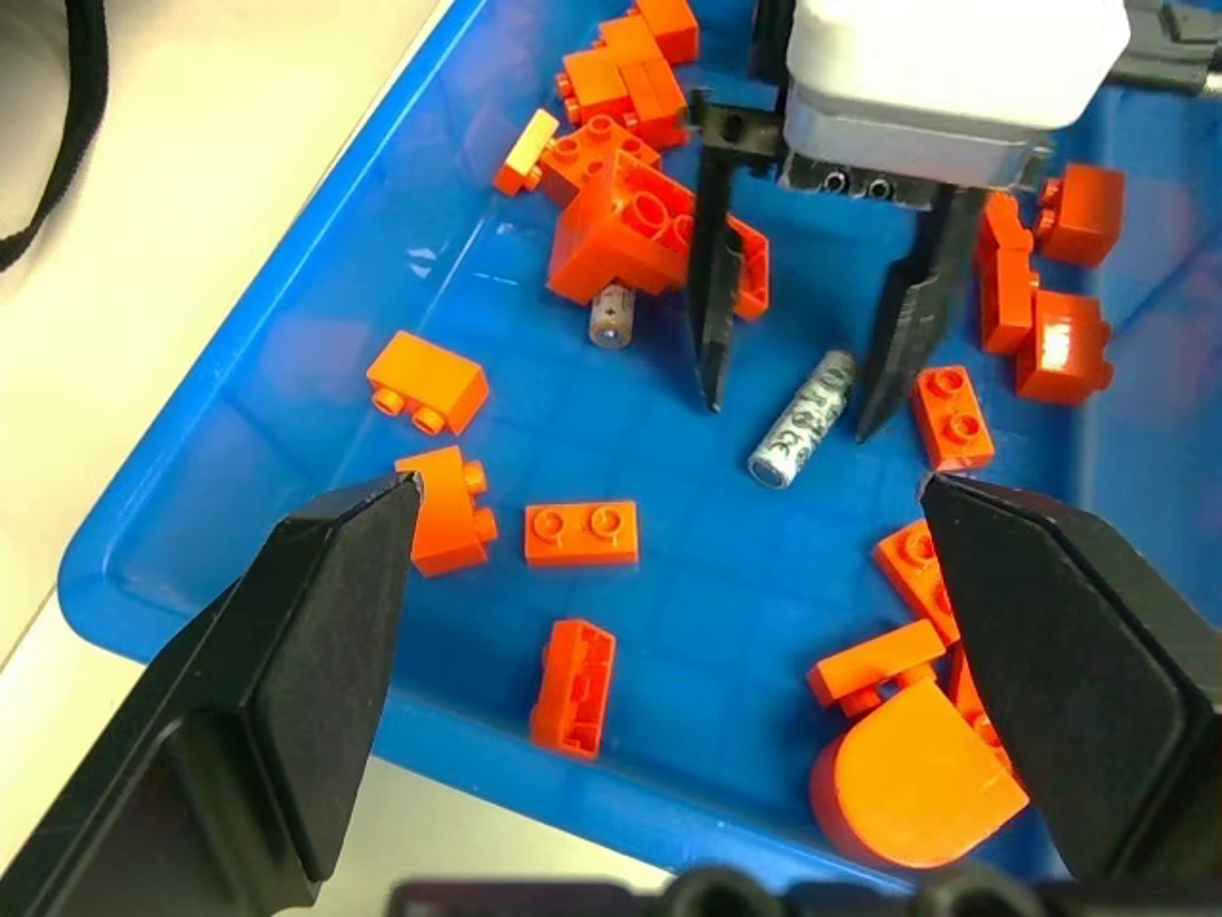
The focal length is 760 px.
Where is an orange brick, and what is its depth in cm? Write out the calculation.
Pixel: (957, 438)
Edges: (933, 369), (966, 467)
Span in pixels = sqrt((966 - 933)**2 + (467 - 369)**2) = 103 px
True span ~ 2.9 cm
Distance from the camera = focal length * true span / span in pixels = 760 * 2.9 / 103 = 21.4 cm
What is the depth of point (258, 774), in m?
0.06
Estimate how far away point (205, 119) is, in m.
0.30
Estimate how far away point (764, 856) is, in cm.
12.1
